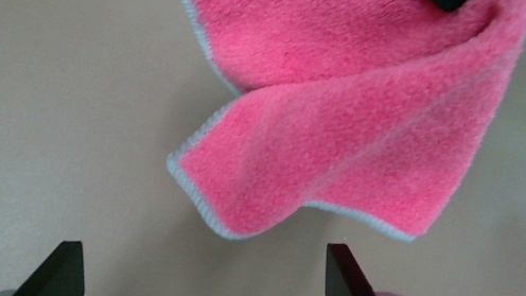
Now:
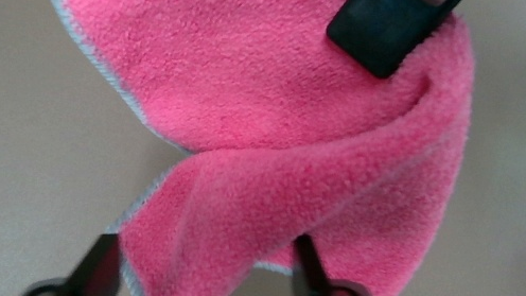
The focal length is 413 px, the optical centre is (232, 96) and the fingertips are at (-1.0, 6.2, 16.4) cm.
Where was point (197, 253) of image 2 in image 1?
[275, 163]
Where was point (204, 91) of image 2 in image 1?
[272, 28]
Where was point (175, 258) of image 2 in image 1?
[245, 175]
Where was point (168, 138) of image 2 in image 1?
[227, 75]
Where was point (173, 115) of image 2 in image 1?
[239, 50]
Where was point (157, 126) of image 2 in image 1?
[222, 61]
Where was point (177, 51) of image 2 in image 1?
out of view
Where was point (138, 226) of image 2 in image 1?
[201, 153]
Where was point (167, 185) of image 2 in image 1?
[229, 117]
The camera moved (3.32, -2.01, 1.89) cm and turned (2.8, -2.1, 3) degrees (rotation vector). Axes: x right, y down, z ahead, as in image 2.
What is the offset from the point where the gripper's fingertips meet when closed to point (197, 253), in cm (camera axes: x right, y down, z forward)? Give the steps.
Same point in image 1: (275, 163)
Lens distortion: small
Corrected for the turn = (275, 163) rotated by (-2.8, 2.1, -3) degrees = (295, 181)
Disparity in x = 295 - 197 = 98 px
Pixels from centre = 295 - 232 = 63 px
Depth = (focal length * move right - pixels from centre * move ahead) / disparity = (413 * 3.32 - 63 * 1.89) / 98 = (1371.16 - 119.07) / 98 = 1252.09 / 98 = 12.8 cm
Right of the camera = (x - centre x) * depth / focal length = (197 - 232) * 12.8 / 413 = -1.1 cm
Down from the camera = (y - centre y) * depth / focal length = (253 - 96) * 12.8 / 413 = 4.9 cm
Offset = (right, down, depth) - fingertips = (-1.1, 4.9, 12.8) - (-1.0, 6.2, 16.4) = (-0.1, -1.3, -3.6) cm
If I closed now, would that point be between the fingertips? maybe
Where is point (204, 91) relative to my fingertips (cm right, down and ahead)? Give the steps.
Same point in image 1: (272, 28)
Lens distortion: small
Corrected for the turn = (272, 28) rotated by (-2.8, 2.1, -3) degrees = (284, 46)
Disparity in x = 284 - 204 = 80 px
Pixels from centre = 284 - 232 = 52 px
Depth = (focal length * move right - pixels from centre * move ahead) / disparity = (413 * 3.32 - 52 * 1.89) / 80 = (1371.16 - 98.28) / 80 = 1272.88 / 80 = 15.9 cm
Right of the camera = (x - centre x) * depth / focal length = (204 - 232) * 15.9 / 413 = -1.1 cm
Down from the camera = (y - centre y) * depth / focal length = (91 - 96) * 15.9 / 413 = -0.2 cm
Offset = (right, down, depth) - fingertips = (-1.1, -0.2, 15.9) - (-1.0, 6.2, 16.4) = (-0.1, -6.4, -0.5) cm
If I closed now, would that point be between the fingertips? no
